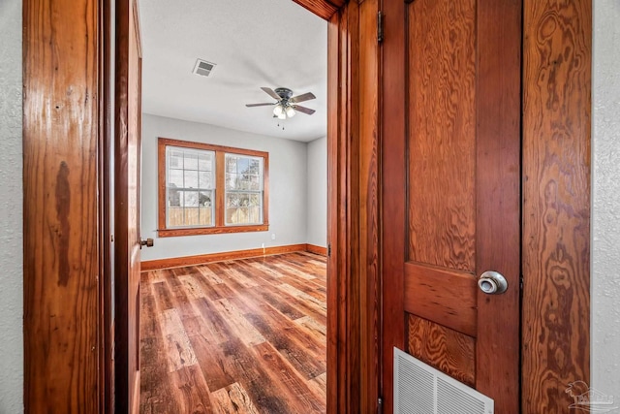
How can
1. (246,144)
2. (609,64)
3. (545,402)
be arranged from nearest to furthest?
(609,64)
(545,402)
(246,144)

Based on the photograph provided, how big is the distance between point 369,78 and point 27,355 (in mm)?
1423

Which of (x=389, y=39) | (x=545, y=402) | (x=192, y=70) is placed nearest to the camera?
(x=545, y=402)

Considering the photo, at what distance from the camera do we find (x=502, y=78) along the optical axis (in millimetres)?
755

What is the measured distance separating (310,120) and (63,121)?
4.27m

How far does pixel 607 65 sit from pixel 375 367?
1261 millimetres

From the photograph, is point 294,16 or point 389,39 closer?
point 389,39

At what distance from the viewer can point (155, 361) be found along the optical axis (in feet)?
6.14

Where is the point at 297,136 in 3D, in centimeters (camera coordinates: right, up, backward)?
(-28, 161, -564)

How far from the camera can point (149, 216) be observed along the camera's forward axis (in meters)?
4.32

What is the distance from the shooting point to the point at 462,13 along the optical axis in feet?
2.82

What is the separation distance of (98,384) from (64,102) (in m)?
0.66

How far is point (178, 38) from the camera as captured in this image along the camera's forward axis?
7.48 feet

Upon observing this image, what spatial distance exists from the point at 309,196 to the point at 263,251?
1.77m

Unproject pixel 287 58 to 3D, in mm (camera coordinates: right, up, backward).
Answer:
(-242, 1576, -2637)

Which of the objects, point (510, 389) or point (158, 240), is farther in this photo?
point (158, 240)

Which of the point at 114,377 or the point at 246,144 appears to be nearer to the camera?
the point at 114,377

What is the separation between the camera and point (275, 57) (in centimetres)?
261

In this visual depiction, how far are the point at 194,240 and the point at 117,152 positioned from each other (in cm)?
436

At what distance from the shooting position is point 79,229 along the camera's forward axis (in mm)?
558

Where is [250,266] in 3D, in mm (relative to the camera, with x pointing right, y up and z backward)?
(-1126, -1117, -4688)

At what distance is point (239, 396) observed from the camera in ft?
5.06

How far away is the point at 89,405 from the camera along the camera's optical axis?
0.57 metres
